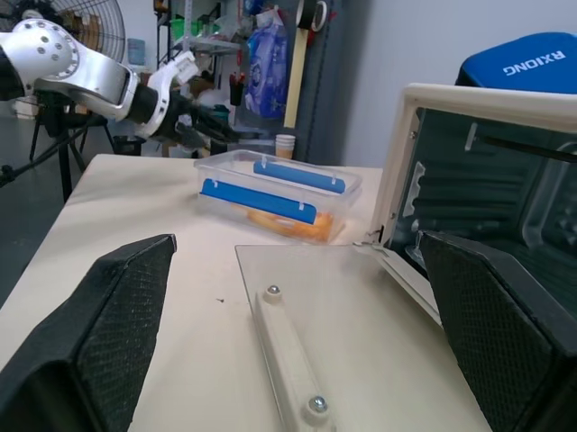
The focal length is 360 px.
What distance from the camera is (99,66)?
1.282 feet

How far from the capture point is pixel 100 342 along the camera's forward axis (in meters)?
0.06

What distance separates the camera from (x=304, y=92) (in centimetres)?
100.9

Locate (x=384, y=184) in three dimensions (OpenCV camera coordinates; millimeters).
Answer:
(99, -30, 349)

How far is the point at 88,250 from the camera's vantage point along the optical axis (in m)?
0.36

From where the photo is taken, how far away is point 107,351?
6.3 centimetres

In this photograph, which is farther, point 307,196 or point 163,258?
point 307,196

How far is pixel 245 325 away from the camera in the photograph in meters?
0.28

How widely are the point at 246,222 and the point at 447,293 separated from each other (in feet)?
1.28

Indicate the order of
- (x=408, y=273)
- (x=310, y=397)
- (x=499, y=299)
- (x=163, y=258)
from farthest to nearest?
1. (x=408, y=273)
2. (x=310, y=397)
3. (x=163, y=258)
4. (x=499, y=299)

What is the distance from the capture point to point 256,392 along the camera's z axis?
218 mm

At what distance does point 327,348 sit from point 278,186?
205 millimetres

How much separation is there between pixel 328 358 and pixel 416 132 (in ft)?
0.69

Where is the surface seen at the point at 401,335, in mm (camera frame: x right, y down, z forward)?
(93, 95, 280)

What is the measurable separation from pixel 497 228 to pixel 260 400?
1.133 feet

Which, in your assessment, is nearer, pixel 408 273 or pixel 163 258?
pixel 163 258

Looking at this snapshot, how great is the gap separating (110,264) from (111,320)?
0.01m

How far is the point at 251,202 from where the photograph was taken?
0.43 metres

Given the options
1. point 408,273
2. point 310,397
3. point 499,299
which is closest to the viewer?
point 499,299

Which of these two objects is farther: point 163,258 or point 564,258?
point 564,258

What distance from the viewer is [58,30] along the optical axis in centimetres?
36.3

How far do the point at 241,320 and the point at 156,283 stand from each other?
0.671 feet

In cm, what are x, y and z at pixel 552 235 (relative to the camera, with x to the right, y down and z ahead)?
(31.3, 2.4, 41.0)
